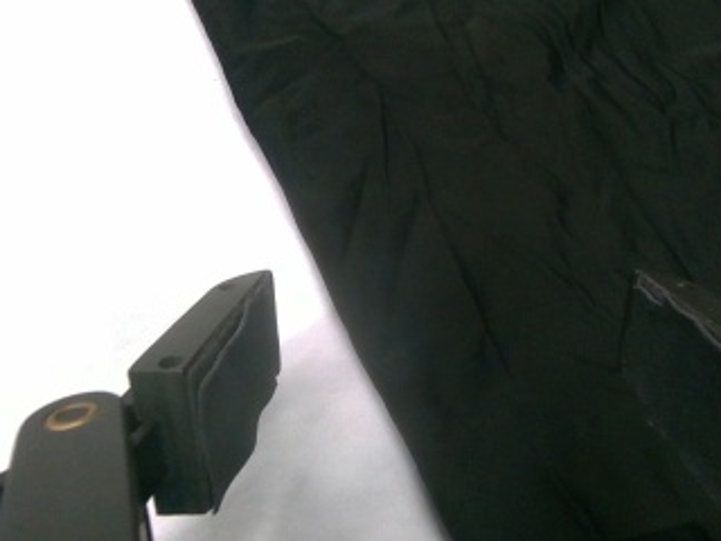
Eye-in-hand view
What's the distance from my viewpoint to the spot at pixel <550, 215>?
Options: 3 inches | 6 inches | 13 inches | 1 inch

6 inches

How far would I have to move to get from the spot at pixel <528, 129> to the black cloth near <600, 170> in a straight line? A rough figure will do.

1 inch

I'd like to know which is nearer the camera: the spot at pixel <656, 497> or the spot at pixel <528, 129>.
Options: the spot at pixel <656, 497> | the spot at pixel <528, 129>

the spot at pixel <656, 497>

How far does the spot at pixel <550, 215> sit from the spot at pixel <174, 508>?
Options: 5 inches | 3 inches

5 inches

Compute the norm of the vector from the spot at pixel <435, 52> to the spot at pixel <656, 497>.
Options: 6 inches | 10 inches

6 inches

